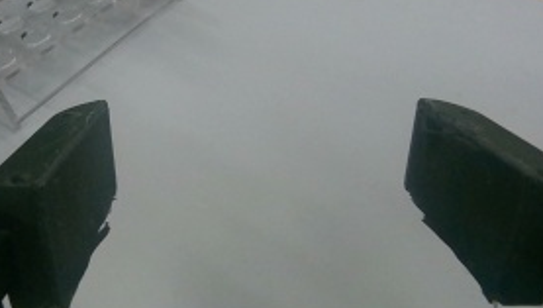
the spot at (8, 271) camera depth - 0.07m
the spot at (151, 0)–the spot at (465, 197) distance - 0.27m
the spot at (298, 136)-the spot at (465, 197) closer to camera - the spot at (465, 197)
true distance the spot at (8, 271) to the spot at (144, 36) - 0.23m
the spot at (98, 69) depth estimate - 0.25m
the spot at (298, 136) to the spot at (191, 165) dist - 0.06m
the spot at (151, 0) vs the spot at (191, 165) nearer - the spot at (191, 165)
